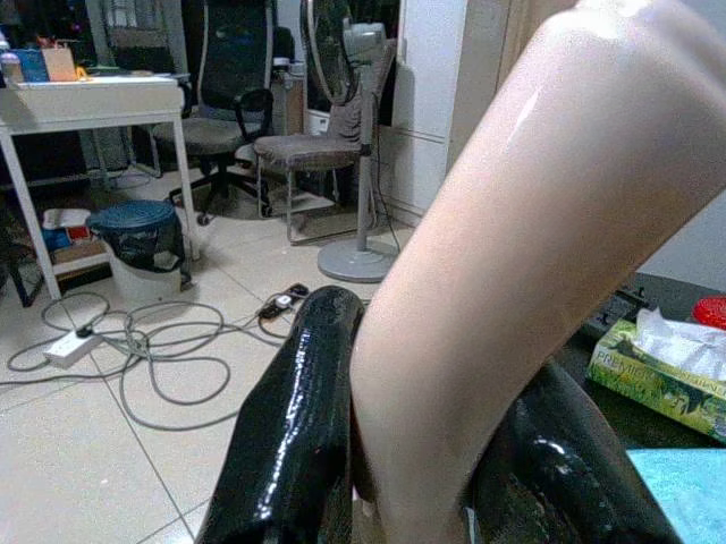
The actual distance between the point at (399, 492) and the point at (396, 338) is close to 2.3 centimeters.
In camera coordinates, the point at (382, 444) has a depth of 6.4 centimeters.
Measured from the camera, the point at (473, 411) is 6.2 centimeters away.
